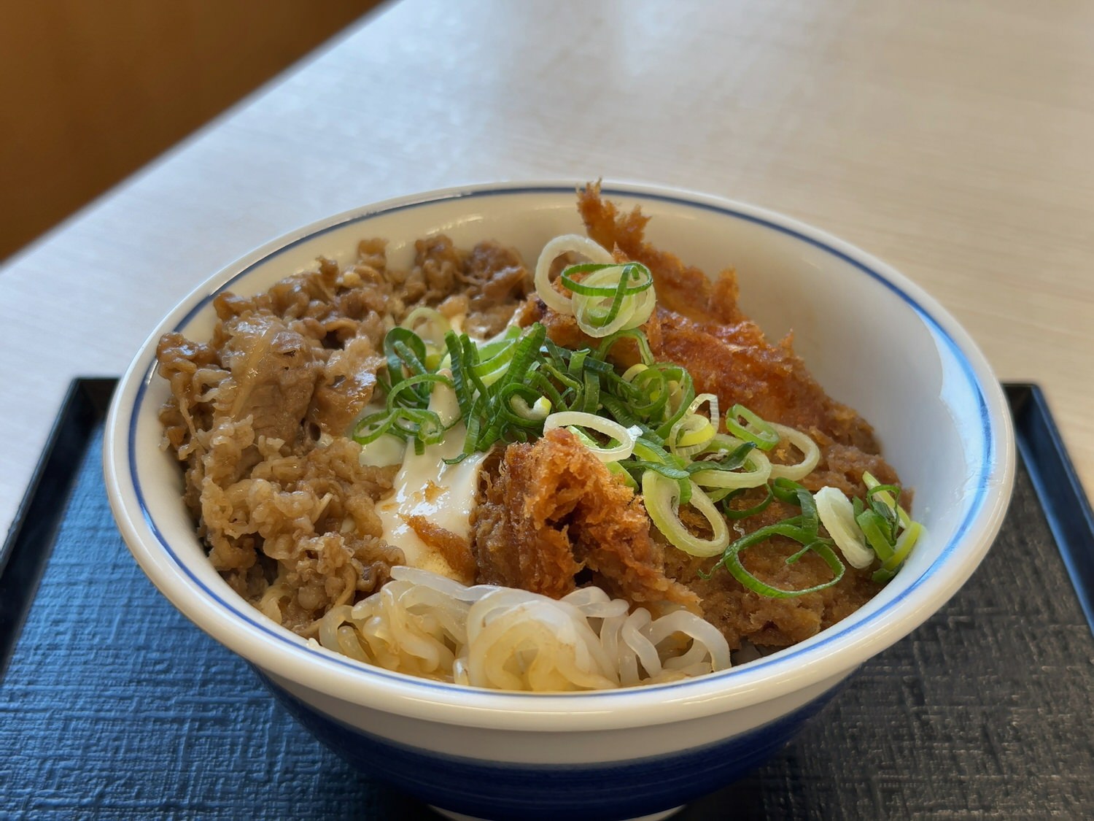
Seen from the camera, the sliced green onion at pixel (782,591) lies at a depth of 25 cm.
